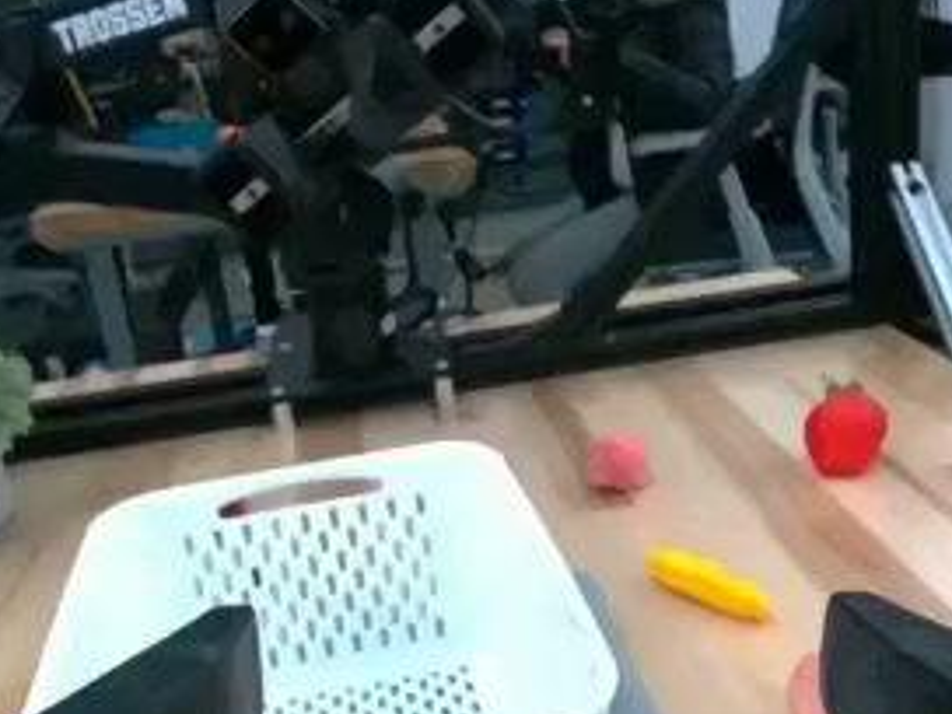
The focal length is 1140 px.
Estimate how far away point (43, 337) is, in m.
2.700
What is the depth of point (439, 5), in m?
0.592
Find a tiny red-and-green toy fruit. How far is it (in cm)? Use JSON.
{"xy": [845, 435], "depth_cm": 55.4}
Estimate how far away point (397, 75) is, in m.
0.595
